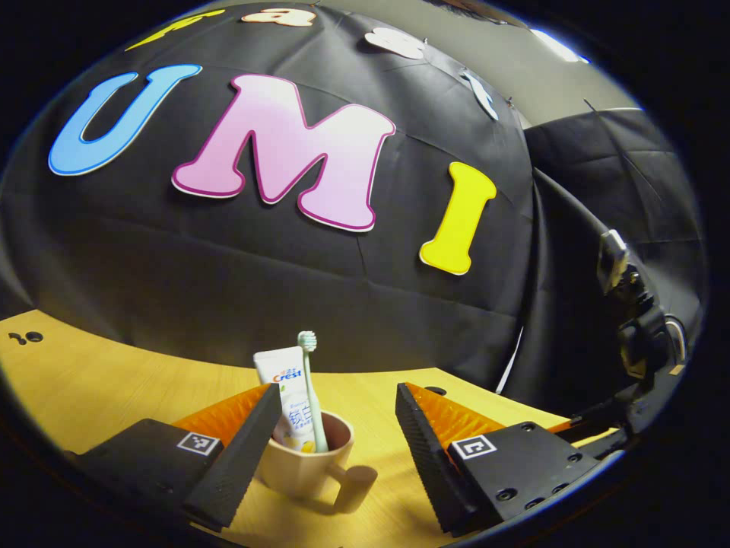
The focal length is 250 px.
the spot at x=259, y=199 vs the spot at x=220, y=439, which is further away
the spot at x=259, y=199
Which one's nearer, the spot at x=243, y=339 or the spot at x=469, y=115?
the spot at x=243, y=339
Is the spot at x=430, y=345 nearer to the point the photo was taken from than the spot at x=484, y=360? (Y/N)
Y
